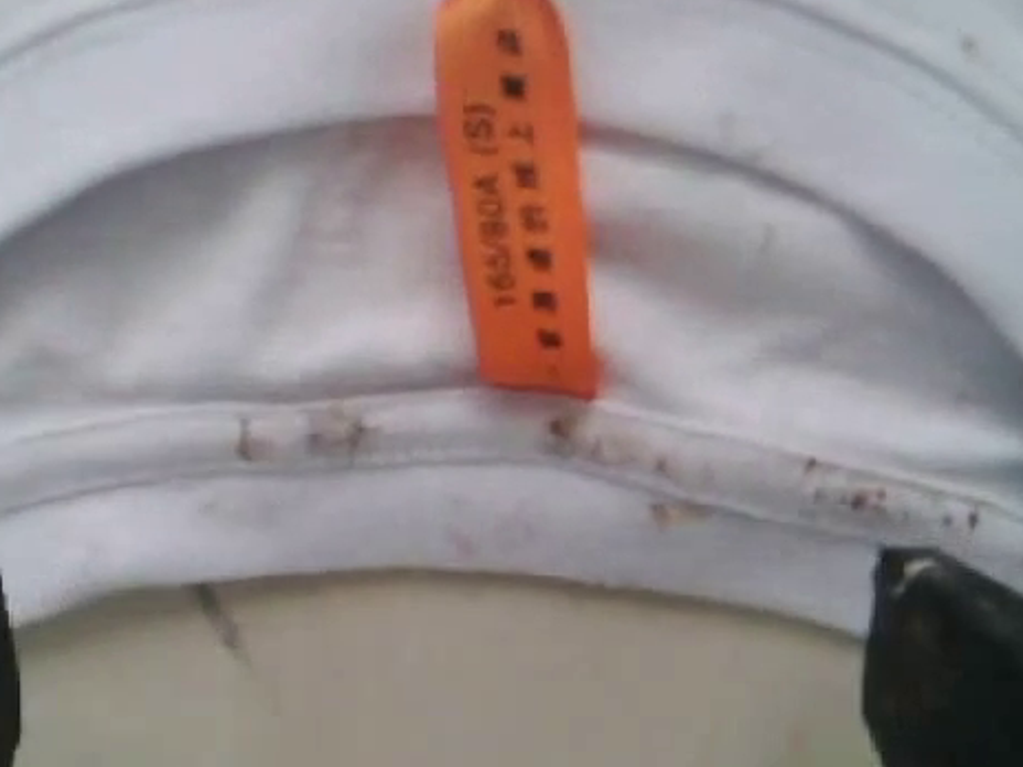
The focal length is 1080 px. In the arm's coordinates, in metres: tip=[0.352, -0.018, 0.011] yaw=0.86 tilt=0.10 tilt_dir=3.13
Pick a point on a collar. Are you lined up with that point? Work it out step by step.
Collar: pixel (384, 466)
Going straight down, the gripper lands at: (447, 537)
Error right in the image: about -0.008 m
Error up in the image: about 0.010 m
Image right, in the arm's axes = (cos(yaw), sin(yaw)) = (cos(0.86), sin(0.86)) = (0.652, 0.758)
Image up, in the arm's axes = (-sin(yaw), cos(yaw)) = (-0.758, 0.652)
Move = error right * image right + error up * image up = -0.008 * (0.652, 0.758) + 0.010 * (-0.758, 0.652) = (-0.013, 0.000) m
New position = tip + move = (0.352, -0.018) + (-0.013, 0.000) = (0.339, -0.018) m
Length of the move = sqrt((-0.013)^2 + 0.000^2) = 0.013 m
Lined up (within 0.02 m)? 0.013 < 0.02, so yes
